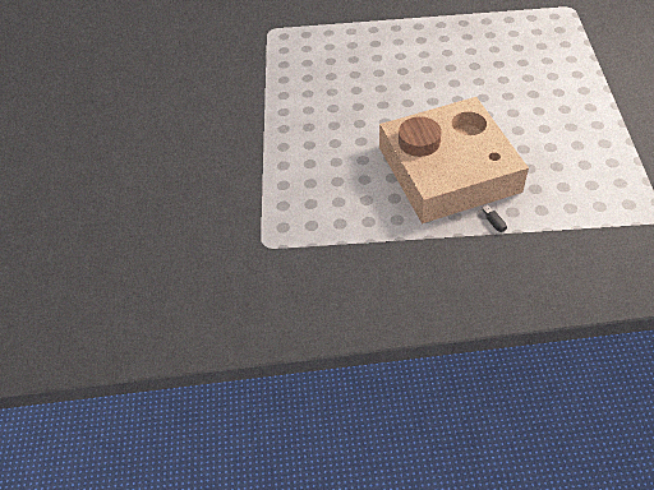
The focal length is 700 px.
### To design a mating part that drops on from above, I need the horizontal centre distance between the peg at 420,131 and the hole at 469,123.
7 centimeters.

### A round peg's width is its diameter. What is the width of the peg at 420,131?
5 centimeters.

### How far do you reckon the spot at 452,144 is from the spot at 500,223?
12 centimeters.

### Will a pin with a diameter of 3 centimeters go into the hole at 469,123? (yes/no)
Yes.

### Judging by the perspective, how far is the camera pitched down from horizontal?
52 degrees.

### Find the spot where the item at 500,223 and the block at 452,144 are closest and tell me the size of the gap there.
1 centimeter.

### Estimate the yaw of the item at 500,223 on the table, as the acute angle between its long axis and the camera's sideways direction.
63 degrees.

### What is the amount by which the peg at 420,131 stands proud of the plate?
2 centimeters.

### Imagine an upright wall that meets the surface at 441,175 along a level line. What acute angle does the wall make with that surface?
90 degrees.

